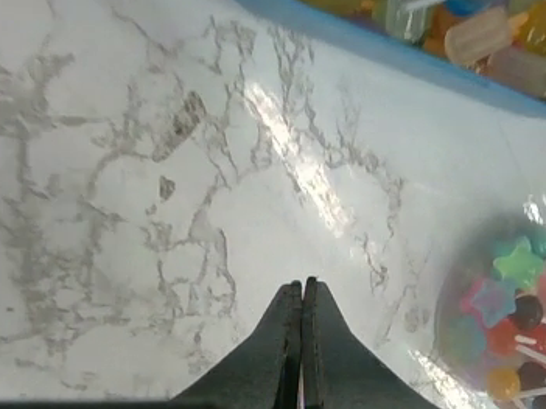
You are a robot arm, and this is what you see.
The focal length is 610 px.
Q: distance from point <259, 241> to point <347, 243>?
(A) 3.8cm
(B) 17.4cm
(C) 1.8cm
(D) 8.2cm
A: (A) 3.8cm
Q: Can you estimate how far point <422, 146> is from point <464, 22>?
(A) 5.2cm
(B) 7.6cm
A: (A) 5.2cm
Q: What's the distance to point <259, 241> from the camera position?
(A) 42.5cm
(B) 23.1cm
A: (B) 23.1cm
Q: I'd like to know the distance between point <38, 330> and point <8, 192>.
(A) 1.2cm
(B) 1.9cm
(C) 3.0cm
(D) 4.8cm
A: (D) 4.8cm
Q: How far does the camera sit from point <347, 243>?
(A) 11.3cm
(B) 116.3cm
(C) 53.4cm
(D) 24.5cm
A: (D) 24.5cm
